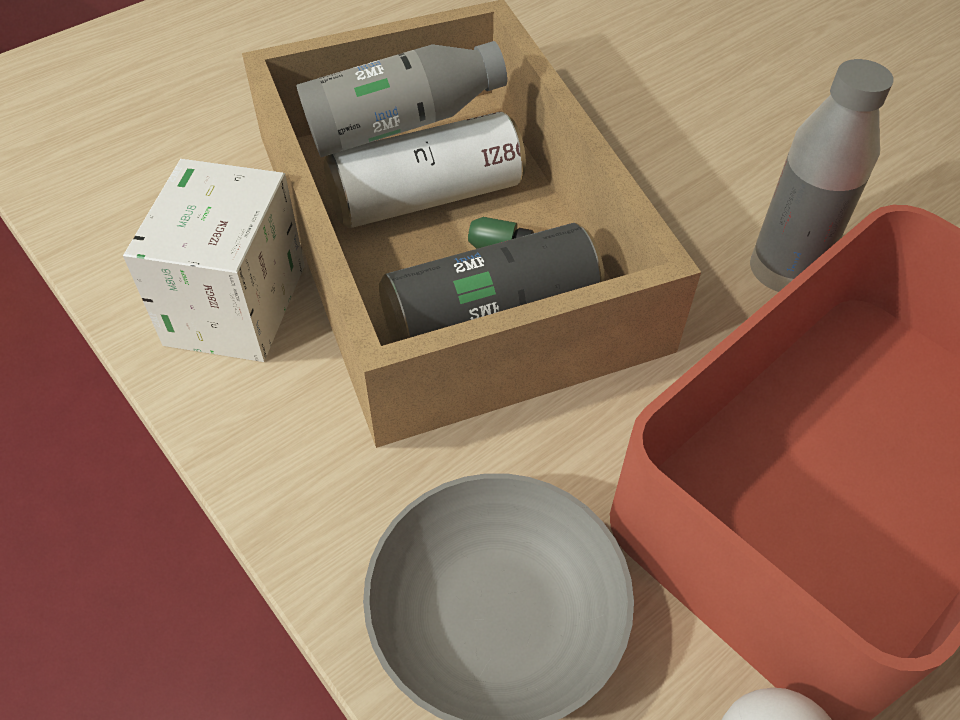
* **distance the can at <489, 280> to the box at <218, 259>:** 0.156 metres
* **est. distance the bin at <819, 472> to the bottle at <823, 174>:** 0.173 metres
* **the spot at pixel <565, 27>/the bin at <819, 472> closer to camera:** The bin at <819, 472>
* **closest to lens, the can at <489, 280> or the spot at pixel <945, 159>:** The can at <489, 280>
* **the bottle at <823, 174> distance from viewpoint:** 0.521 metres
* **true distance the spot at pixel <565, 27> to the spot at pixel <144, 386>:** 0.481 metres
